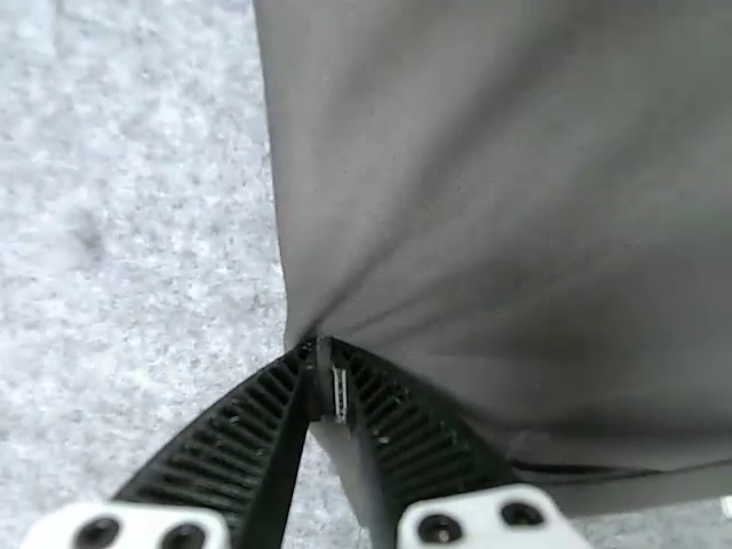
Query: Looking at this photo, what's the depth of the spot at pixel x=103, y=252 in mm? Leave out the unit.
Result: 120
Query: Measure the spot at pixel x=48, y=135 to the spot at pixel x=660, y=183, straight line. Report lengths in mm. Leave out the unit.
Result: 136
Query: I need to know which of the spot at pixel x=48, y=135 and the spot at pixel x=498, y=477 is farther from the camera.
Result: spot at pixel x=48, y=135
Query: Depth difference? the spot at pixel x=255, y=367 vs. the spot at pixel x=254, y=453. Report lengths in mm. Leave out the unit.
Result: 39
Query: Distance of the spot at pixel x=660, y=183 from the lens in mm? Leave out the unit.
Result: 118
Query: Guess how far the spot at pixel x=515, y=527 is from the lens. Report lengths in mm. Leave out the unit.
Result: 74
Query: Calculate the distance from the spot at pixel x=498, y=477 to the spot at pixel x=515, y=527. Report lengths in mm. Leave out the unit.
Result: 11
